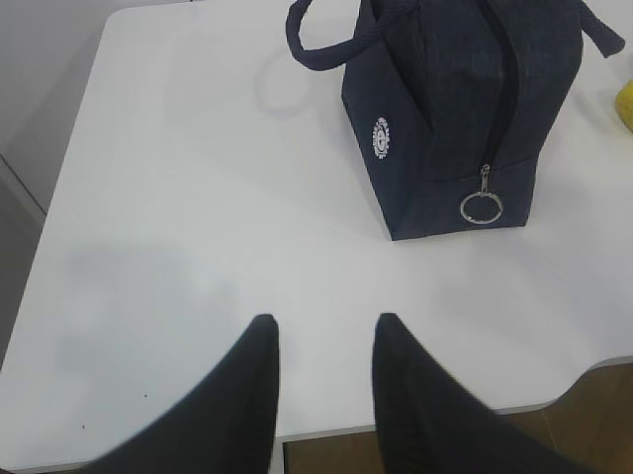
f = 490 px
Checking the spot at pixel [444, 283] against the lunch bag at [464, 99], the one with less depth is the lunch bag at [464, 99].
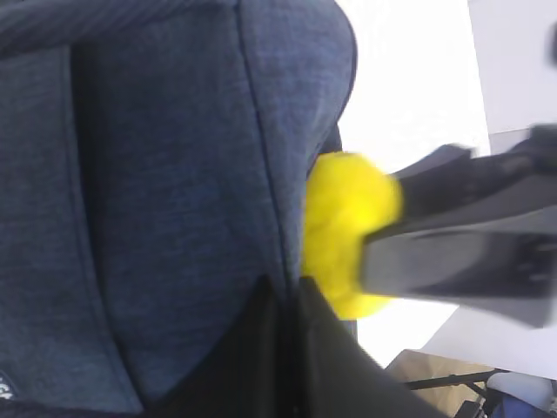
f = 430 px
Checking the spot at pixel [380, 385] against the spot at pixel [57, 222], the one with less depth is the spot at pixel [380, 385].
